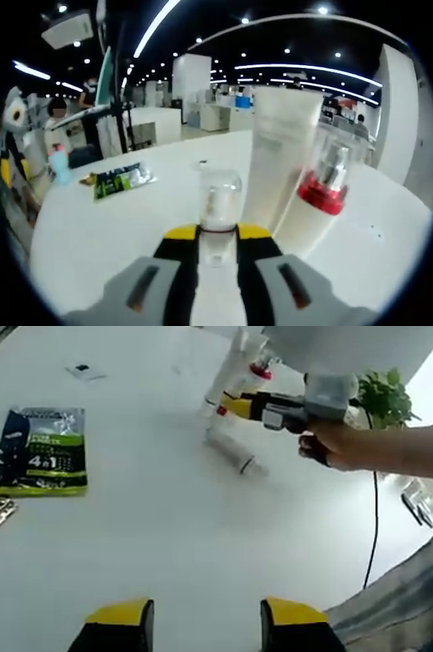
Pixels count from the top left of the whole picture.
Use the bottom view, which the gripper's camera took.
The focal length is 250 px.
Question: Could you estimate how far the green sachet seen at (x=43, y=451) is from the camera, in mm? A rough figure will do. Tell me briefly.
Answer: Approximately 246 mm.

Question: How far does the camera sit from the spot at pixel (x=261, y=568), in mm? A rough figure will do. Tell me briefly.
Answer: 294 mm from the camera.

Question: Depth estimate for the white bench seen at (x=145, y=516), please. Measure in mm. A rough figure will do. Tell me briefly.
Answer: About 267 mm from the camera.

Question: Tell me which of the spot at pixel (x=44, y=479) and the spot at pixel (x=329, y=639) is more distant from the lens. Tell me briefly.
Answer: Looks like the spot at pixel (x=44, y=479).

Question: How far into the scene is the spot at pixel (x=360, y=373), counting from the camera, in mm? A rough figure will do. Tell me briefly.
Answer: Roughly 2214 mm.

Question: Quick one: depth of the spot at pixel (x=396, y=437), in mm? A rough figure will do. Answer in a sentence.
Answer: The spot at pixel (x=396, y=437) sits about 301 mm away.

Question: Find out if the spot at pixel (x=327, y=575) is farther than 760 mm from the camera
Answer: No.

